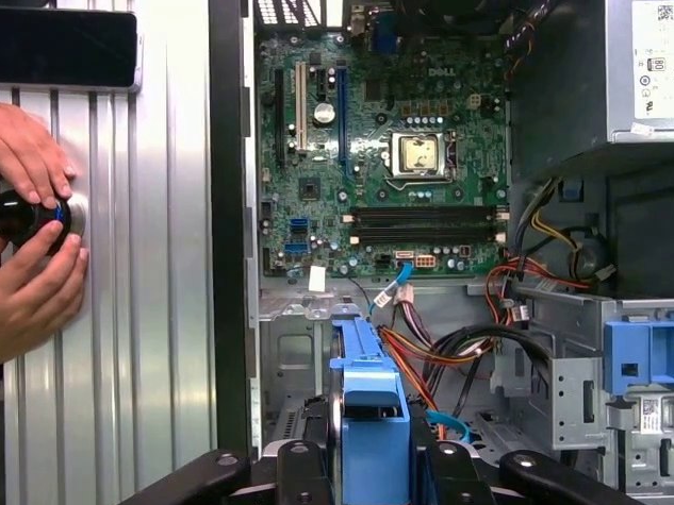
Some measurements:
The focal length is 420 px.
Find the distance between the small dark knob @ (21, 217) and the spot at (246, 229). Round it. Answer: 26 centimeters
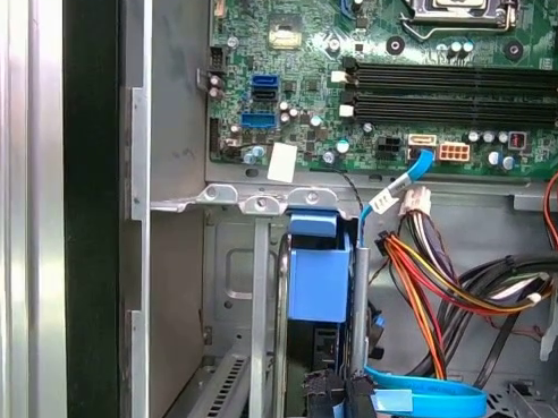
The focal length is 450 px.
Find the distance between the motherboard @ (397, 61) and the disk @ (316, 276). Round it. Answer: 19 centimeters
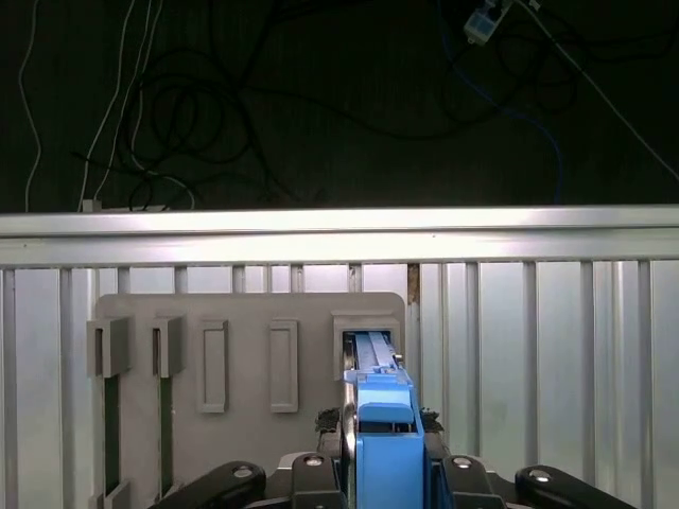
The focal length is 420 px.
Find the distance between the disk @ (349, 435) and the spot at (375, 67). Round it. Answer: 114 centimeters
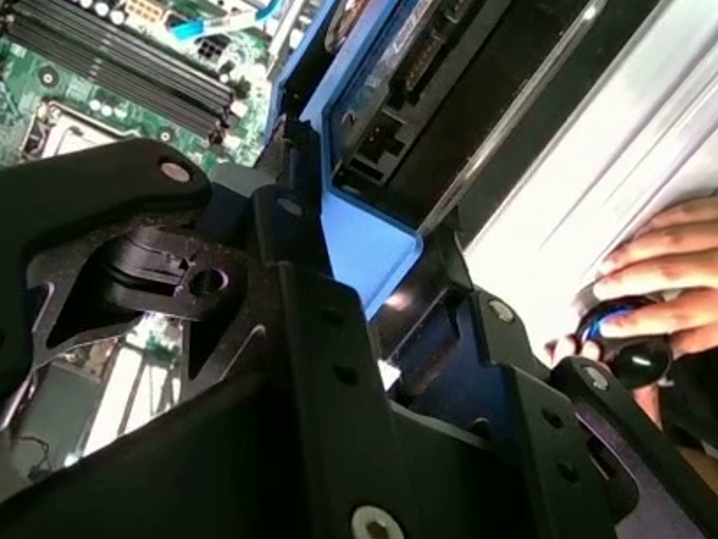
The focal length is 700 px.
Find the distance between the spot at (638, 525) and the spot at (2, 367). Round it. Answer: 9 centimeters
